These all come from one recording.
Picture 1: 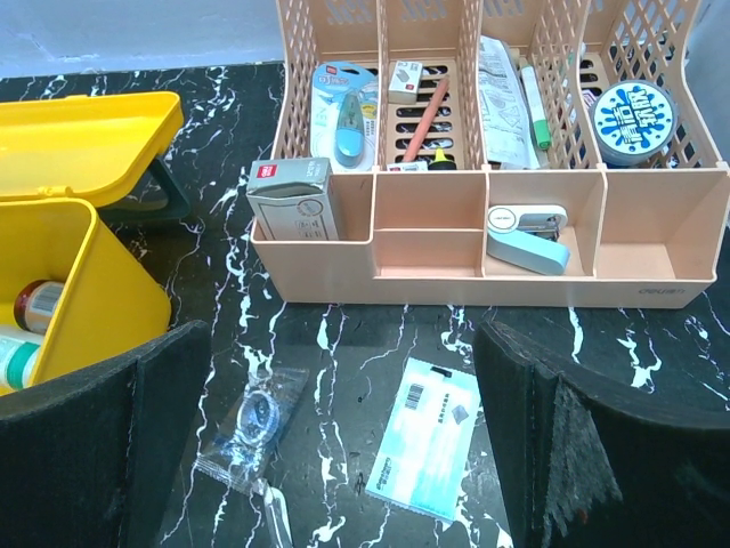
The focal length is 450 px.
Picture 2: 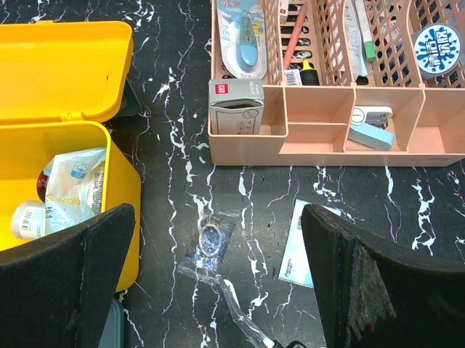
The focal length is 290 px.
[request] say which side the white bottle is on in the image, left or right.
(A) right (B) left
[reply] B
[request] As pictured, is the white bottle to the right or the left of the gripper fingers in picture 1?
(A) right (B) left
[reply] B
